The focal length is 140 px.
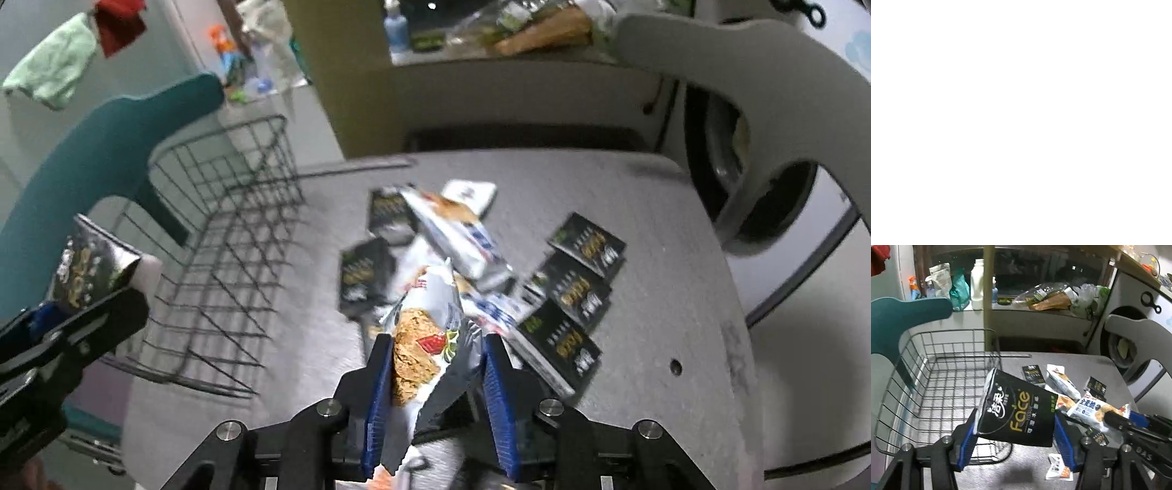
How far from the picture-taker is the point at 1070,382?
34.0cm

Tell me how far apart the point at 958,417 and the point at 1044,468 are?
0.213 m

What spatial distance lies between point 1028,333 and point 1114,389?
2.235ft

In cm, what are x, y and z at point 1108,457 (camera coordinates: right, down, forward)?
(5.2, 5.2, 6.1)

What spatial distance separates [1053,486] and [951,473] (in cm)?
25.3

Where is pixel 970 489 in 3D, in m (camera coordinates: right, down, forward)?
(-0.093, 0.224, 0.180)

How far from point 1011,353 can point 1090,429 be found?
1.007 ft

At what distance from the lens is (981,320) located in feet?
2.753

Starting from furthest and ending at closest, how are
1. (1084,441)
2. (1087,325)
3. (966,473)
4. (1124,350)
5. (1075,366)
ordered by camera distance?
(1087,325) > (1124,350) > (1075,366) > (966,473) > (1084,441)

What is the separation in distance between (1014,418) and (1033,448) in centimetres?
20.6

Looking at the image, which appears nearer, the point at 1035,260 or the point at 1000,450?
the point at 1000,450

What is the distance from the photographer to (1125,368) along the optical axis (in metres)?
0.684

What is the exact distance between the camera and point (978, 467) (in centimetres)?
21.5

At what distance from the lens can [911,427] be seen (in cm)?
23.3

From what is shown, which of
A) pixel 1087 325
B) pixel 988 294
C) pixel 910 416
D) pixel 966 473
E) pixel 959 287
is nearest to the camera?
pixel 966 473

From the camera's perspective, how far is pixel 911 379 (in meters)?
0.335

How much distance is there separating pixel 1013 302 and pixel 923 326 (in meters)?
0.624

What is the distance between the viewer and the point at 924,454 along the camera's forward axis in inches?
2.41

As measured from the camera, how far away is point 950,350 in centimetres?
90.1

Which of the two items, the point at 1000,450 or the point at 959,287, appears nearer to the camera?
the point at 1000,450

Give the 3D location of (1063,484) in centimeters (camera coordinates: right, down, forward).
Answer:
(8.6, 22.9, 20.5)

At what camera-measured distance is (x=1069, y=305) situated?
2.817ft

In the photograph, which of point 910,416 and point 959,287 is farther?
point 959,287
